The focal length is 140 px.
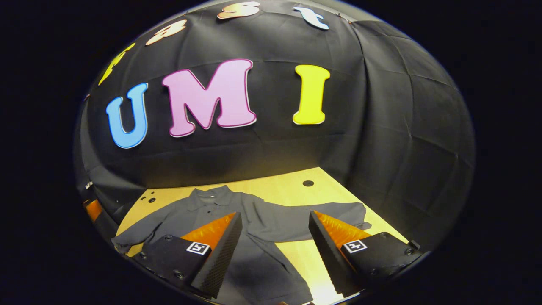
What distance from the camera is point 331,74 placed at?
484 millimetres

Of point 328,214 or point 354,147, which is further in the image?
point 354,147

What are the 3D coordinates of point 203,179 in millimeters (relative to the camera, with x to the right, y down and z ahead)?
(-346, 136, 618)

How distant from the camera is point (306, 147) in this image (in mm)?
649

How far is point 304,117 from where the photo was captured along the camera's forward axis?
0.554 m

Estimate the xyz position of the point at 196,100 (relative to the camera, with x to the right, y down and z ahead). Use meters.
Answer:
(-0.275, -0.231, 0.405)

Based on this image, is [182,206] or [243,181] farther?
[243,181]

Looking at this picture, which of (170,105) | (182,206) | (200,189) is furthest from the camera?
(200,189)

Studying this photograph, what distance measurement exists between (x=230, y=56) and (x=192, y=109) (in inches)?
10.78

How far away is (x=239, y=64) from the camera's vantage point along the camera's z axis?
0.381 metres

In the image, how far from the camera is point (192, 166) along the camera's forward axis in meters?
0.553

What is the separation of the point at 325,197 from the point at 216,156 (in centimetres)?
49.6

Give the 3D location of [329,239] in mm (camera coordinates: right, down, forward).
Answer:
(45, 74, 80)

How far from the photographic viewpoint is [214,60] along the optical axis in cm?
34.9

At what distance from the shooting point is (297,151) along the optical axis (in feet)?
2.130

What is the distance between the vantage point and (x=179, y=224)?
0.360 metres

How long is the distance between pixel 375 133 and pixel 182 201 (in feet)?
3.400

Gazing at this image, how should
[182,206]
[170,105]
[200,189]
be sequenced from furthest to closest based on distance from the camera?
[200,189], [182,206], [170,105]

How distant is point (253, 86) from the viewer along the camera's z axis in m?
0.438

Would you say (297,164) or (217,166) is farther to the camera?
(297,164)

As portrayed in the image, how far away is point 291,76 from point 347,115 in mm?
380

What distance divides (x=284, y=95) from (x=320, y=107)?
0.183 metres

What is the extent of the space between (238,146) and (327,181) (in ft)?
1.473
